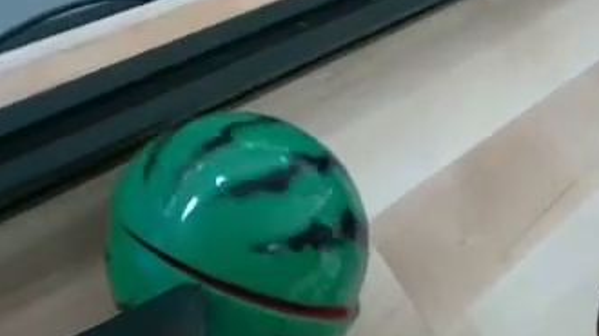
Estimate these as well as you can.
Does the striped dark-green melon @ [242, 246] lie beyond 20 cm of the camera? Write 1 for yes and 0 for no.
0
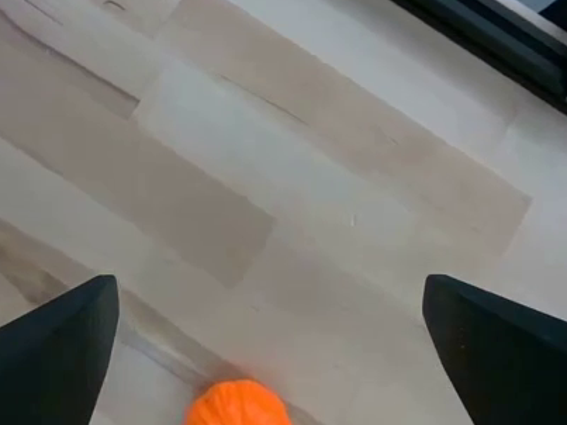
Does pixel [52, 34] lie beyond 30 cm of the camera? Write 1 for yes and 0 for no.
0
